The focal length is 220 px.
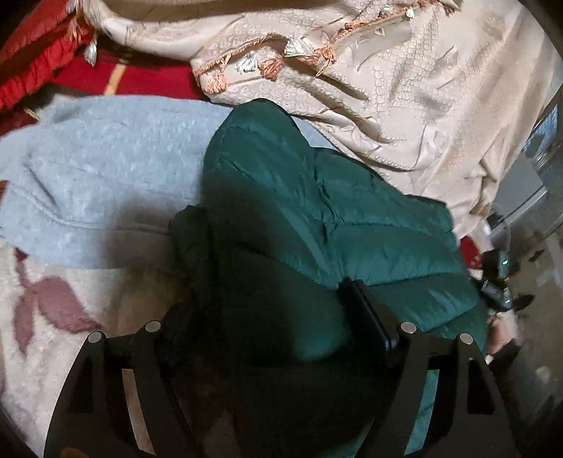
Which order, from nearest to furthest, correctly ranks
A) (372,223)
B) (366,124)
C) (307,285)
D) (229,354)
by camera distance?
(229,354) < (307,285) < (372,223) < (366,124)

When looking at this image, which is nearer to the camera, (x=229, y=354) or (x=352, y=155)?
(x=229, y=354)

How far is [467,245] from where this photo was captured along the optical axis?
0.50 meters

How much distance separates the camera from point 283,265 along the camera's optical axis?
9.9cm

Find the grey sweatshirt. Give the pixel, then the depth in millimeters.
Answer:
(104, 174), 111 millimeters

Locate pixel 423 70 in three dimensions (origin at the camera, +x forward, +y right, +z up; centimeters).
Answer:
(25.8, 25.8, 28.9)

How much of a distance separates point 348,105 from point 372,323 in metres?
0.26

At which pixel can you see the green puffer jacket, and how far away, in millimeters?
(319, 217), 146 millimeters

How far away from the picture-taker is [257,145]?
137 mm

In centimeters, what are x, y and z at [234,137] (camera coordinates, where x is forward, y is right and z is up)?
(13.5, -3.1, 6.1)

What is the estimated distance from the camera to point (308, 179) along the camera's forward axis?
0.15 m

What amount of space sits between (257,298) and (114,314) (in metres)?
0.09

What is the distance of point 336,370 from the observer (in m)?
0.07

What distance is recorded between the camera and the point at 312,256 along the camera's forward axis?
113 millimetres

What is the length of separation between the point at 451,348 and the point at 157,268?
158 millimetres

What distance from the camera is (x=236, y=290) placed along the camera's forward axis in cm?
8.8

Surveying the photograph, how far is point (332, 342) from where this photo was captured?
8.0 cm

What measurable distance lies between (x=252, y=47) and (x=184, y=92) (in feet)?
0.28

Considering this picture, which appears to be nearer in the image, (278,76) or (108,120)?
(108,120)
